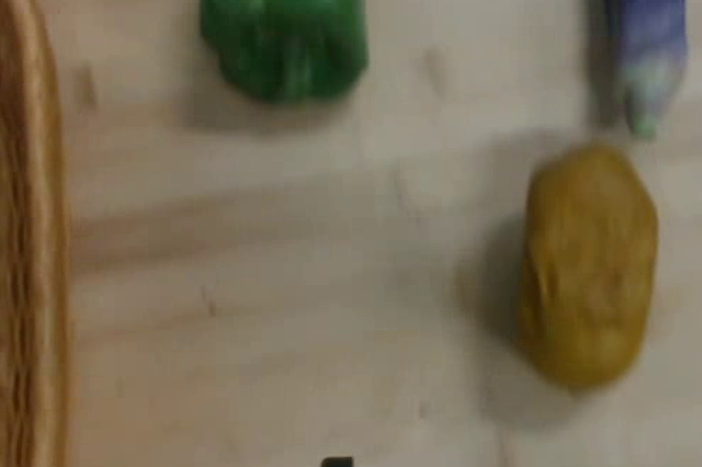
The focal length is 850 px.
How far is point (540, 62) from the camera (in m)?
0.375
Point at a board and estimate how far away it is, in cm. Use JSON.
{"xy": [297, 346], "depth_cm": 35.6}
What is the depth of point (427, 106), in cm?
37.3
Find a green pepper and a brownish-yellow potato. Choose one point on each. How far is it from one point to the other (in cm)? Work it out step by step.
Green pepper: pixel (283, 41), depth ≈ 34.0 cm
Brownish-yellow potato: pixel (588, 265), depth ≈ 30.7 cm
Offset across the image ≈ 14.6 cm
Depth offset = 34.0 - 30.7 = 3.3 cm
Straight-line distance = √(offset across the image² + depth offset²) = √(14.6² + 3.3²) = 15.0 cm
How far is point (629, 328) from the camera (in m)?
0.306
